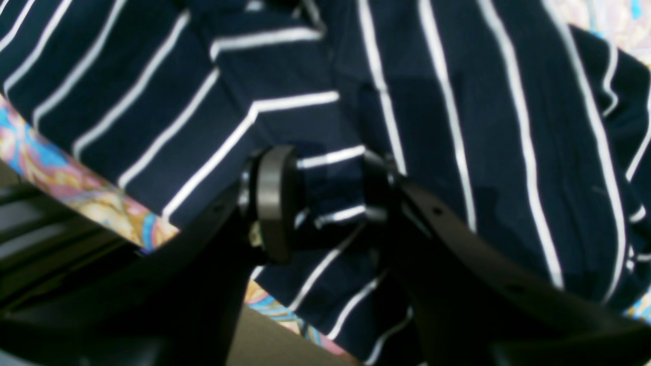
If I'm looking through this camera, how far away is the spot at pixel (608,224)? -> 110 millimeters
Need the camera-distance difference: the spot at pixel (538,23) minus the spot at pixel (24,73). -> -28 millimeters
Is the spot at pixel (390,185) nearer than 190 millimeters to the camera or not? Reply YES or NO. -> YES
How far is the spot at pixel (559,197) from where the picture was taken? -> 112 millimeters
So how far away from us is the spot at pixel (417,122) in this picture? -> 112 millimeters
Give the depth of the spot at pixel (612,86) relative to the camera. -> 123 millimeters
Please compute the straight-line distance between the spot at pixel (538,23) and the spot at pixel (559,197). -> 68 millimeters
